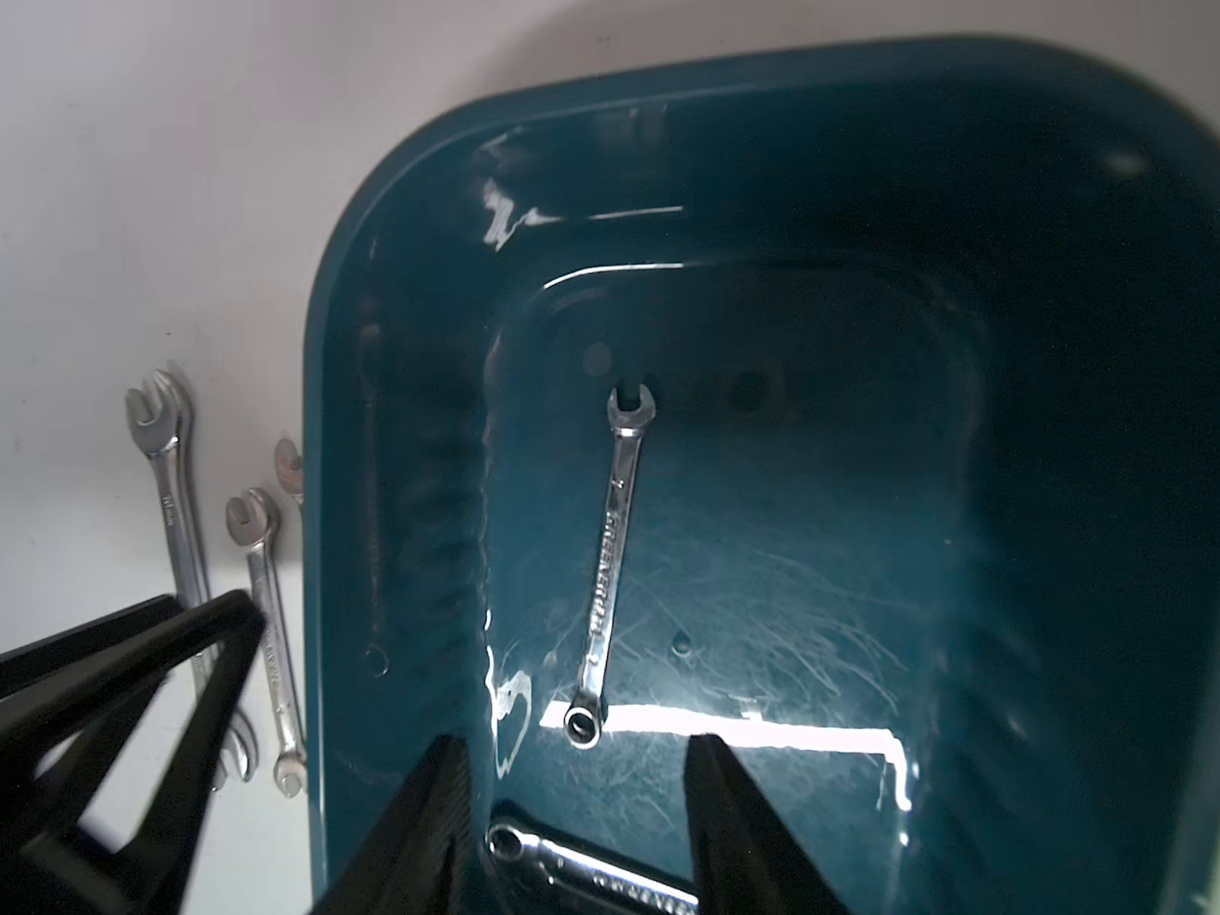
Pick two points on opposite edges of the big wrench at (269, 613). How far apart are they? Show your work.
True size ≈ 12.3 cm
Opposite edges: (247, 490), (303, 790)
Size in pixels = √((303 - 247)² + (790 - 490)²) = 305 px
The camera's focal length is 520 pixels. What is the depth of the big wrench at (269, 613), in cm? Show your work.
Distance from the camera = focal length × true size / size in pixels = 520 × 12.3 / 305 = 21.0 cm
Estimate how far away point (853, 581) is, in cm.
14.5
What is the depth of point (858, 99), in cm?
8.2
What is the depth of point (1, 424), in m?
0.269
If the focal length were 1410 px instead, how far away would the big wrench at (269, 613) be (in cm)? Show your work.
Distance from the camera = focal length × true size / size in pixels = 1410 × 12.3 / 305 = 56.9 cm
